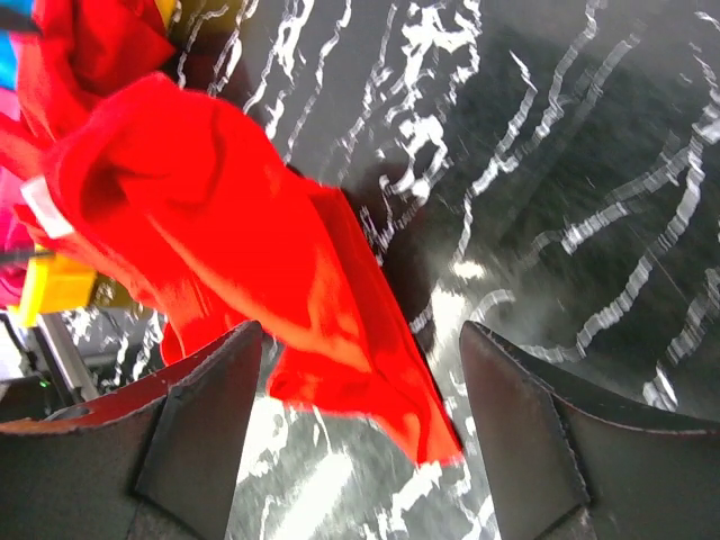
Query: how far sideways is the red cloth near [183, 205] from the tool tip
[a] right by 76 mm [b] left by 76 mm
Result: b
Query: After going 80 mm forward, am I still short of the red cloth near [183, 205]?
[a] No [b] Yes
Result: a
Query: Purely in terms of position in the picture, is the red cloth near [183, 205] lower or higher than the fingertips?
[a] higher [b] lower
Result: a
